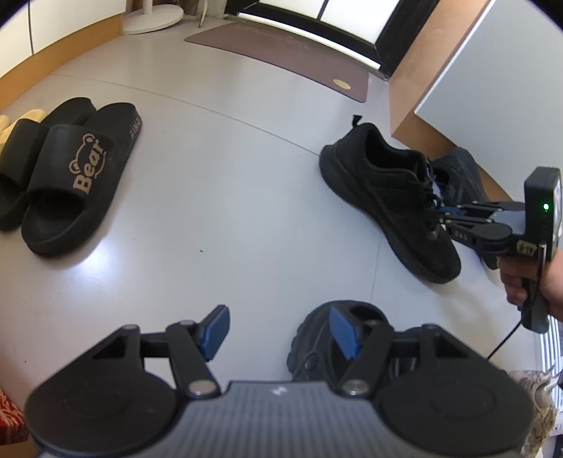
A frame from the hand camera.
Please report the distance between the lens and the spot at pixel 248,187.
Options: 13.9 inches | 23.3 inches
13.9 inches
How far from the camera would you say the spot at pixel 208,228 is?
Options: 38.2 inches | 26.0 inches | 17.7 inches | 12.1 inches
12.1 inches
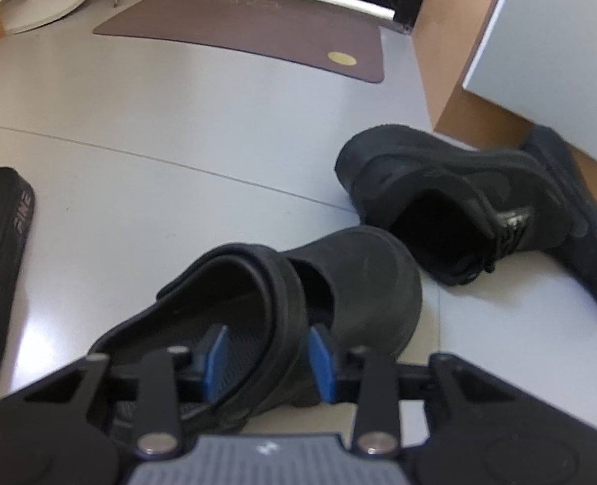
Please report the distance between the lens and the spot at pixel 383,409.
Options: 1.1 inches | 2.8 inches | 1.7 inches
2.8 inches
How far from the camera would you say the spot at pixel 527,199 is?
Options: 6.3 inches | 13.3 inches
13.3 inches
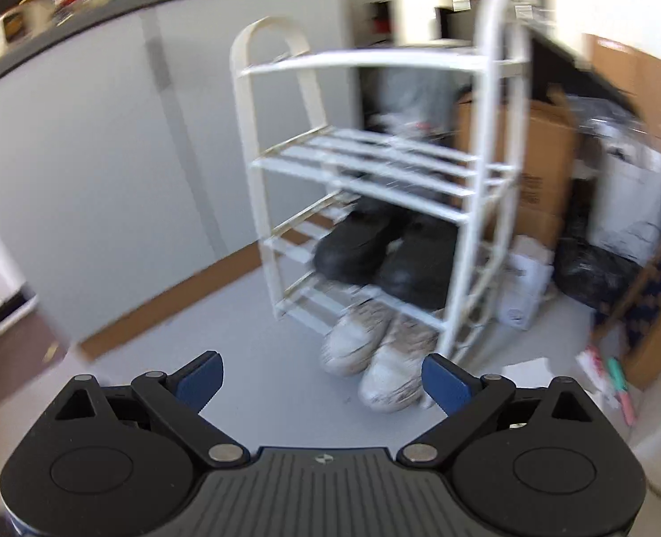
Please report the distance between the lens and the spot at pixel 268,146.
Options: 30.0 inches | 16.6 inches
30.0 inches
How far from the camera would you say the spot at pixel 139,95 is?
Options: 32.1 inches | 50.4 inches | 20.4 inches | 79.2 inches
20.4 inches
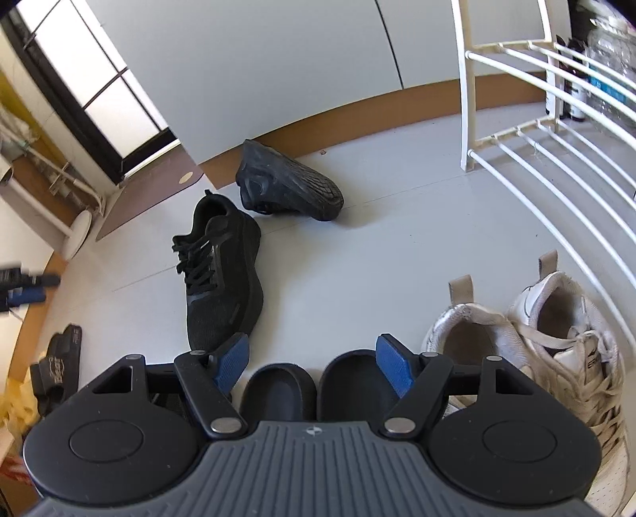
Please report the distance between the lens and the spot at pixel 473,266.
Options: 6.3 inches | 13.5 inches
13.5 inches
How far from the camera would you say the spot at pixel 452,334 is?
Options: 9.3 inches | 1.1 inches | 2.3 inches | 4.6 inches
9.3 inches
